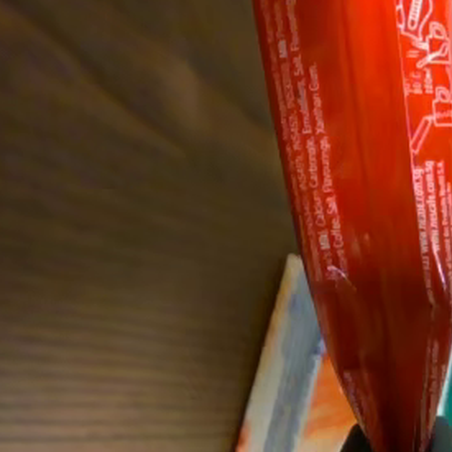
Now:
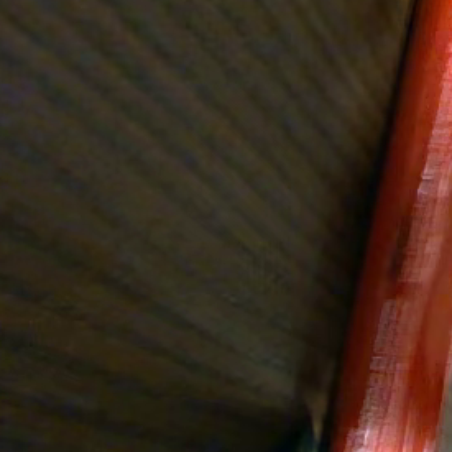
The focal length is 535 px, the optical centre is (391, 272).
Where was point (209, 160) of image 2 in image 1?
out of view
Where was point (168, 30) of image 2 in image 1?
out of view
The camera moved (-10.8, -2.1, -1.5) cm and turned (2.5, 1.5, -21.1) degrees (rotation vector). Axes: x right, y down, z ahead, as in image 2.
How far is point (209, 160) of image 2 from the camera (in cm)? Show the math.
Same point in image 1: out of view, so can't triangulate
Depth by eye ≈ 6.2 cm
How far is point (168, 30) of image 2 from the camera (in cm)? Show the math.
Same point in image 1: out of view, so can't triangulate
Depth by eye ≈ 5.3 cm
